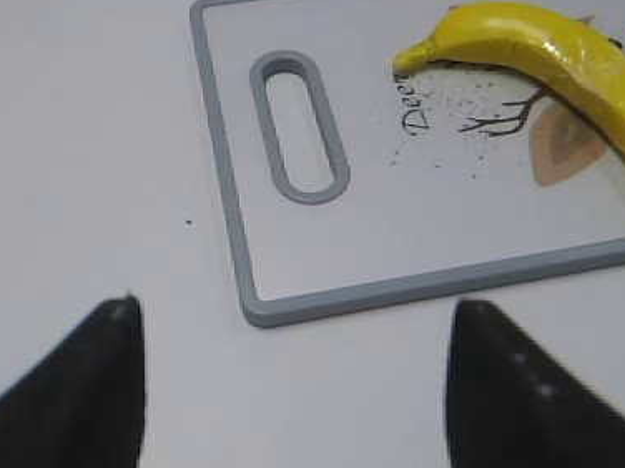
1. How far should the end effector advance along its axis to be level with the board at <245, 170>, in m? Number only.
0.294
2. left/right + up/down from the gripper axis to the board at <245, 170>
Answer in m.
0.022 to the left; 0.090 down
